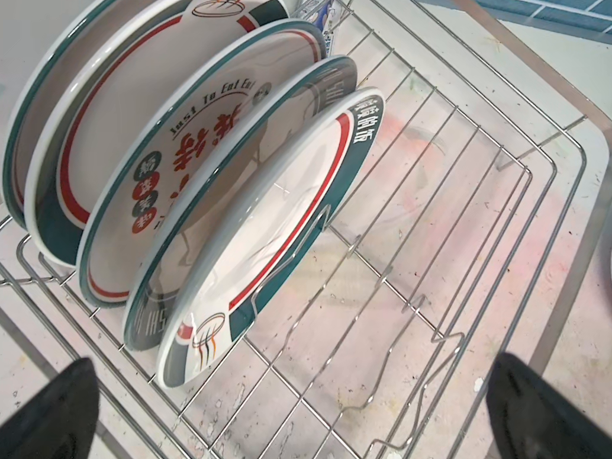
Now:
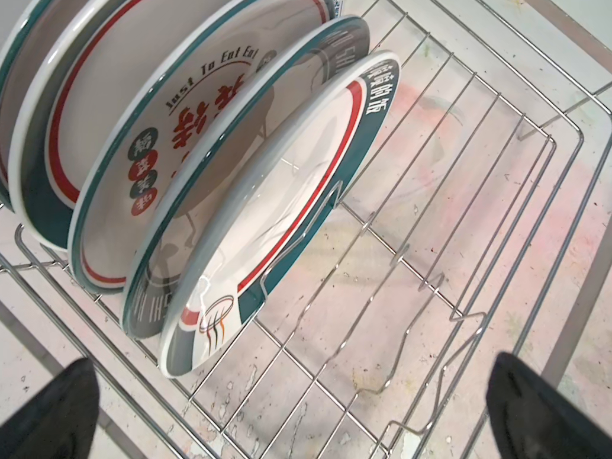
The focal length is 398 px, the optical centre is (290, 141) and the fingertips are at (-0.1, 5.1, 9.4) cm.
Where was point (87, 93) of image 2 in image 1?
[99, 119]
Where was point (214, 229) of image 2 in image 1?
[212, 247]
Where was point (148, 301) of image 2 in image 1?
[146, 315]
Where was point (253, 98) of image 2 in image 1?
[253, 126]
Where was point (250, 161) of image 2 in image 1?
[245, 184]
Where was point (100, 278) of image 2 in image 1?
[102, 292]
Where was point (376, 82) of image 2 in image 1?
[363, 114]
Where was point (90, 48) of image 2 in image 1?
[105, 78]
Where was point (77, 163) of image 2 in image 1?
[87, 182]
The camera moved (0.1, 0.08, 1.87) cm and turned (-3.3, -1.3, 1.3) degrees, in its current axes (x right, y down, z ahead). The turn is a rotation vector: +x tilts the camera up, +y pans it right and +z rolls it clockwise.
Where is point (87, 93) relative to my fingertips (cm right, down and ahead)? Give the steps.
In image 1: (99, 119)
Lens distortion: small
Without the rotation = (99, 119) rotated by (3.3, 1.3, -1.3) degrees = (108, 100)
Shift in x = 108 − 87 = 21 px
Pixels from centre = 108 − 290 = -182 px
Depth = (focal length × move right − pixels from centre × move ahead) / shift = (398 × 0.1 − (-182) × 1.87) / 21 = (39.8 − (-340.34)) / 21 = 380.14 / 21 = 18.1 cm
Right of the camera = (x − centre x) × depth / focal length = (87 − 290) × 18.1 / 398 = -9.2 cm
Down from the camera = (y − centre y) × depth / focal length = (93 − 141) × 18.1 / 398 = -2.2 cm
Offset = (right, down, depth) − fingertips = (-9.2, -2.2, 18.1) − (-0.1, 5.1, 9.4) = (-9.1, -7.3, 8.7) cm
If I closed now, would that point be between the fingertips? no
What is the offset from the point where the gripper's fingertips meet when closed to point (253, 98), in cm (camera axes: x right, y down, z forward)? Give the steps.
In image 1: (253, 126)
Lens distortion: small
Without the rotation = (253, 126) rotated by (3.3, 1.3, -1.3) degrees = (261, 104)
Shift in x = 261 − 253 = 8 px, too small to triangulate
Depth ≈ 14.7 cm
Right of the camera = (x − centre x) × depth / focal length = (253 − 290) × 14.7 / 398 = -1.4 cm
Down from the camera = (y − centre y) × depth / focal length = (98 − 141) × 14.7 / 398 = -1.6 cm
Offset = (right, down, depth) − fingertips = (-1.4, -1.6, 14.7) − (-0.1, 5.1, 9.4) = (-1.3, -6.7, 5.3) cm
If I closed now, would that point be between the fingertips? no
